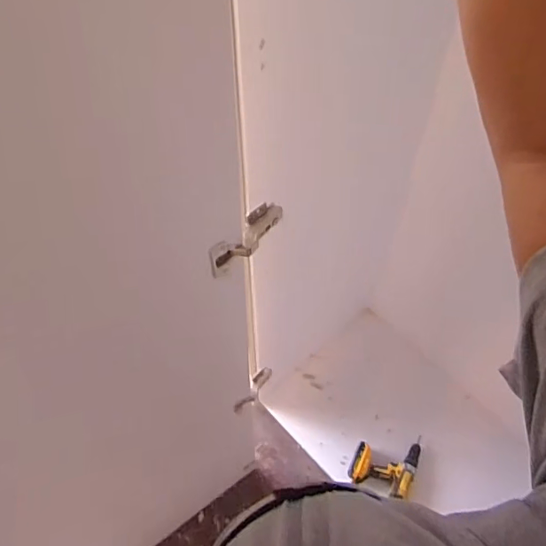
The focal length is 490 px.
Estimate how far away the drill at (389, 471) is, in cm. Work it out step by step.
Edges: (349, 467), (417, 467)
True size ≈ 23.4 cm
Size in the image = 417 − 349 = 68 px
Depth = focal length × true size ÷ size in the image = 490 × 23.4 ÷ 68 = 168.6 cm
